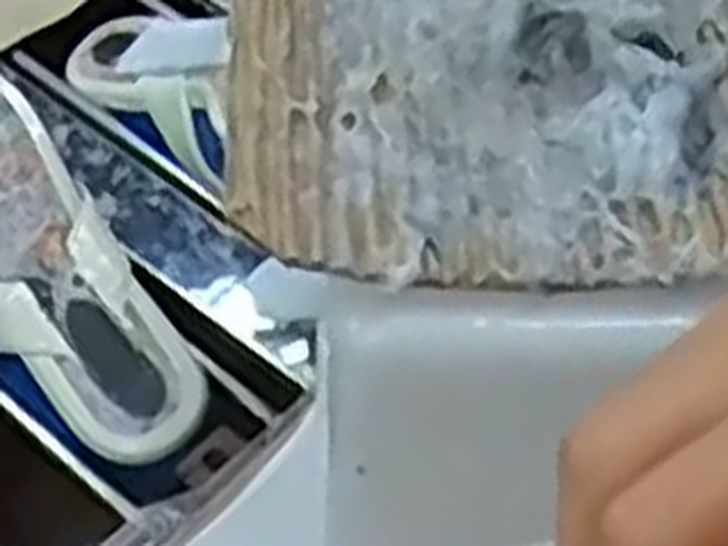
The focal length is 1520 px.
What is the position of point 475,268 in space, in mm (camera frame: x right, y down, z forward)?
(29, -1, 388)

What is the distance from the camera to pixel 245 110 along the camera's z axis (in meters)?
0.41

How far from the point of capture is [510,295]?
0.39m

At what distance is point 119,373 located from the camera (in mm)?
591

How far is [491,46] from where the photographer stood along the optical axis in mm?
436

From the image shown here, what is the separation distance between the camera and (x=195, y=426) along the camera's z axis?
0.59 metres

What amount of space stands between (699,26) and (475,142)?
7.8cm

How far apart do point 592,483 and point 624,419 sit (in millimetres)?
13

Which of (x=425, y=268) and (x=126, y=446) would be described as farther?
(x=126, y=446)

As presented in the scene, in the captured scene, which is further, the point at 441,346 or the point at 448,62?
the point at 448,62

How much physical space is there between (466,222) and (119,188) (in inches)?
12.26

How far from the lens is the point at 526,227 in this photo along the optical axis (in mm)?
396

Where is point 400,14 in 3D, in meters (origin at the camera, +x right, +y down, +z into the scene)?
(0.011, -0.076, 0.445)

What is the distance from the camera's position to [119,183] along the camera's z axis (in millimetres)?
677

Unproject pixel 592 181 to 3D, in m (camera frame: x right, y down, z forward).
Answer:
(0.061, -0.024, 0.405)

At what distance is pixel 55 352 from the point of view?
59.3 centimetres

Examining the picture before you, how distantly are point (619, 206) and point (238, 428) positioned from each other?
253 mm

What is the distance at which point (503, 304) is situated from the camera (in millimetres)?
385

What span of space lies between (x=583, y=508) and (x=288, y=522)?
10.53 inches

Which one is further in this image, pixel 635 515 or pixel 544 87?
pixel 544 87

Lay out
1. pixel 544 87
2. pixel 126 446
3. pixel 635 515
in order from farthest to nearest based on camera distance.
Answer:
pixel 126 446 → pixel 544 87 → pixel 635 515

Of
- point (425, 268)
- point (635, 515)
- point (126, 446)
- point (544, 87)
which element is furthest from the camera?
point (126, 446)

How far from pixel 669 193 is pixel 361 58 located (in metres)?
0.10
